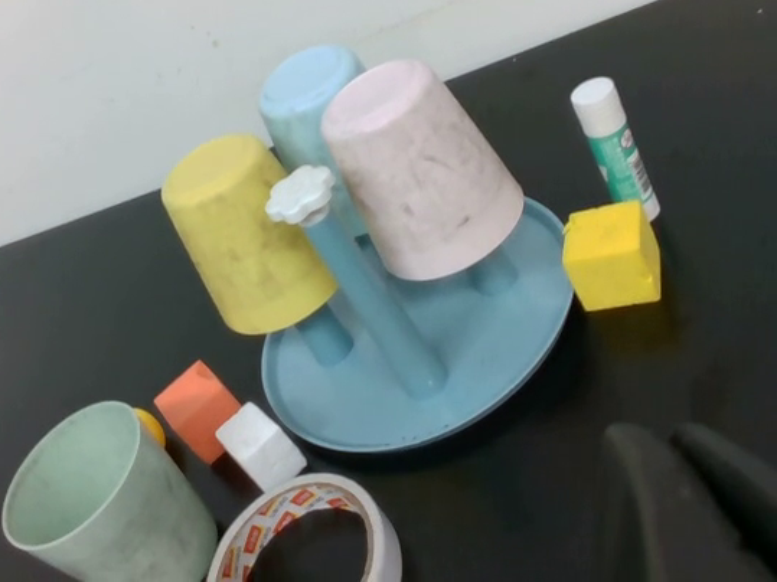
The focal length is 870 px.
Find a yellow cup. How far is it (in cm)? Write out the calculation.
Position in the image: (265, 278)
Edge pixels: (203, 146), (292, 324)
Span in pixels = √((292 − 203)² + (324 − 146)²) = 199 px
True span ≈ 9.1 cm
Distance = focal length × true span / span in pixels = 870 × 9.1 / 199 = 39.8 cm
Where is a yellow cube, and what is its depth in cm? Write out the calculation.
Position in the image: (611, 261)
Edge pixels: (603, 206), (619, 306)
Span in pixels = √((619 − 603)² + (306 − 206)²) = 101 px
True span ≈ 4.5 cm
Distance = focal length × true span / span in pixels = 870 × 4.5 / 101 = 38.8 cm
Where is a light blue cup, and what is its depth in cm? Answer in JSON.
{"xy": [307, 81], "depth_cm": 40.4}
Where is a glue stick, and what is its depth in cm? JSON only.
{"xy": [596, 98], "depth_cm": 38.5}
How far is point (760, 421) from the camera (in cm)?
32.1
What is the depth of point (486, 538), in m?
0.34
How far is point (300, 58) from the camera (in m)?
0.42
